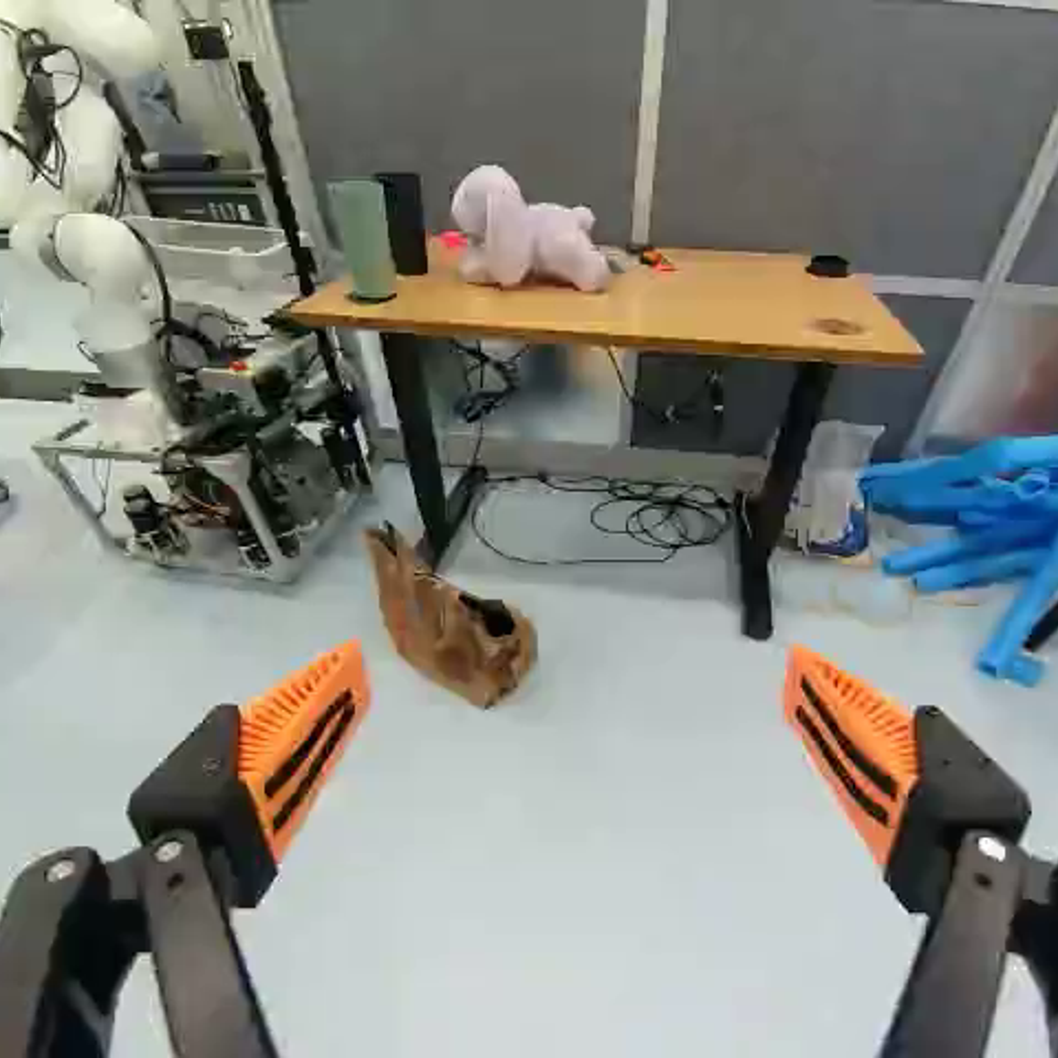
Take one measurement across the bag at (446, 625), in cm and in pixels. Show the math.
Real span ≈ 37.6 cm
Endpoints: (373, 578), (525, 677)
Span in pixels = sqrt((525 - 373)^2 + (677 - 578)^2) = 181 px
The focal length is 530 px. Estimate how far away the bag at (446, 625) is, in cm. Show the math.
Distance = focal length * real span / span in pixels = 530 * 37.6 / 181 = 110.1 cm
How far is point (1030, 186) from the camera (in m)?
1.11
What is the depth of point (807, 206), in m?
1.20
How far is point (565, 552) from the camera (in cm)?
149.4
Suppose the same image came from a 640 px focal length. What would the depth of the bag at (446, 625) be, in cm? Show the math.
Distance = focal length * real span / span in pixels = 640 * 37.6 / 181 = 133.0 cm
